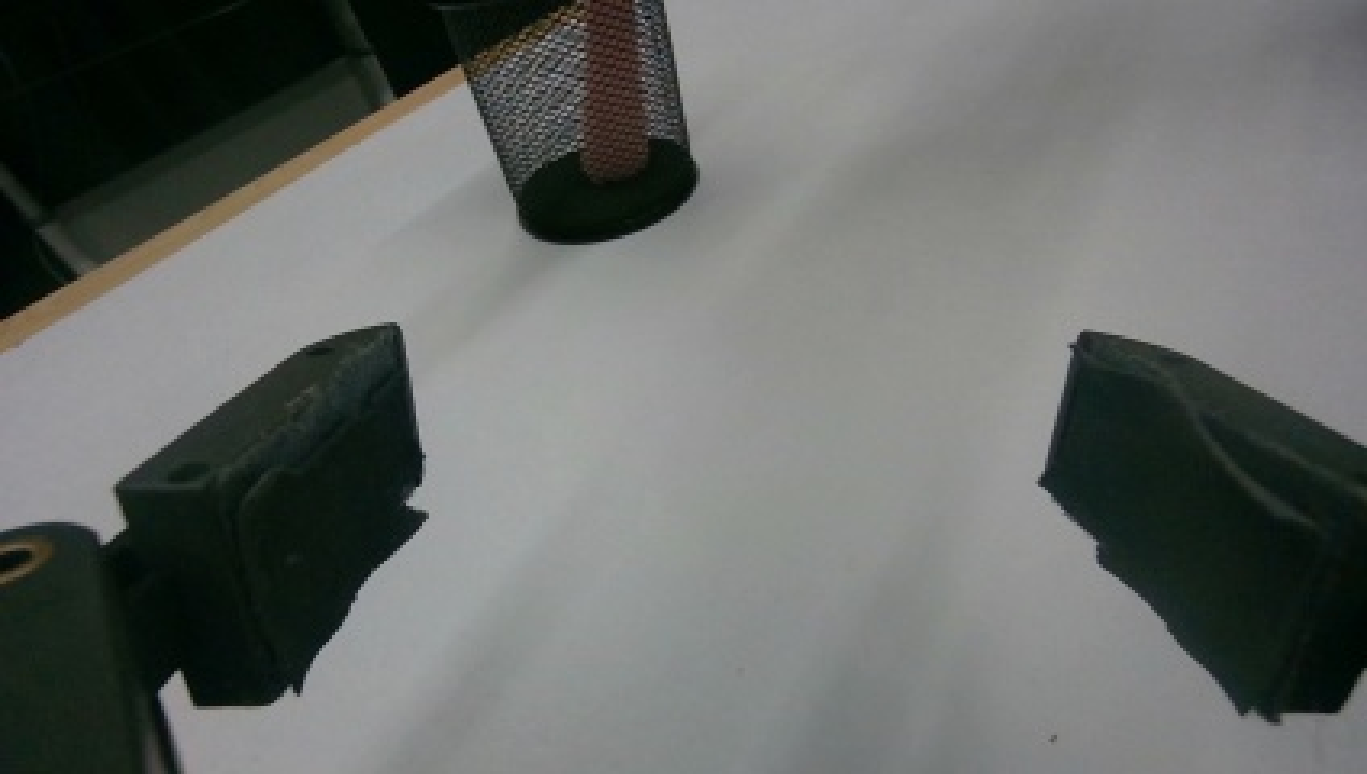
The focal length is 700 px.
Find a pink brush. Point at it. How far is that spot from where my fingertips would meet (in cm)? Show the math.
Where the fingertips would meet: at (746, 399), depth ≈ 11.2 cm
Pink brush: at (614, 88), depth ≈ 27.0 cm
Ahead = object depth - fingertip depth = 27.0 - 11.2 = 15.8 cm
Right of the fingertips ≈ -3.7 cm
Down from the fingertips ≈ -11.8 cm
Straight-line distance = sqrt(ahead^2 + right^2 + down^2) = sqrt(15.8^2 + (-3.7)^2 + (-11.8)^2) = 20.1 cm
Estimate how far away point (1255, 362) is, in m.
0.181
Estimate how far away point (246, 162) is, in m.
1.623
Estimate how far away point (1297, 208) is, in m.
0.223
